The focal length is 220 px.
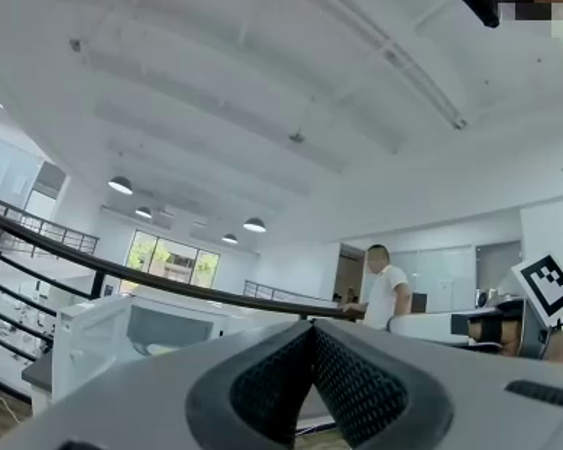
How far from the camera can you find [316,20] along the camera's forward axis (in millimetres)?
1951

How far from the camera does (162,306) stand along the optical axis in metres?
0.720

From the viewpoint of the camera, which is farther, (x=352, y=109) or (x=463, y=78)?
(x=352, y=109)

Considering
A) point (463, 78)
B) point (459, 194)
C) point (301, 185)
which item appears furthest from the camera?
point (301, 185)

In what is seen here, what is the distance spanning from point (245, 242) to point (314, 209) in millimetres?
3761

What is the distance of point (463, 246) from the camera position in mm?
3825

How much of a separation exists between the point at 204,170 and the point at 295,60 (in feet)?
13.936

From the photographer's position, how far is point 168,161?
19.082 ft

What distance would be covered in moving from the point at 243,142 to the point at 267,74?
2.160 m

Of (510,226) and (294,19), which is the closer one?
(294,19)

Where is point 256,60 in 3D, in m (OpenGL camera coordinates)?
(-0.412, 2.300, -2.620)

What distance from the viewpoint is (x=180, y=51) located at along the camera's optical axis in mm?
2753

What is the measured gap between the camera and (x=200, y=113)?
4.112 m

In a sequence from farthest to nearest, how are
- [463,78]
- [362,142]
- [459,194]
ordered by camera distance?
1. [362,142]
2. [459,194]
3. [463,78]

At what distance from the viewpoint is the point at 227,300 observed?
5.634ft

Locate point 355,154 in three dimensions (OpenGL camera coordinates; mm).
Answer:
(1526, 1491, -4246)

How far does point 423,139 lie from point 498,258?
2.996 meters

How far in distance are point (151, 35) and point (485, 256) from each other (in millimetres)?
7363

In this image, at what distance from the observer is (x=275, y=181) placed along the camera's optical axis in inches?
229.20

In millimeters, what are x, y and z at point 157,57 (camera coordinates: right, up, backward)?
(-2171, 2717, -2883)

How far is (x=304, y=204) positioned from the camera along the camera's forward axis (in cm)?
612.9

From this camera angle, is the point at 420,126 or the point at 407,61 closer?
the point at 407,61

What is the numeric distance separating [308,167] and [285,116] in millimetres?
1634
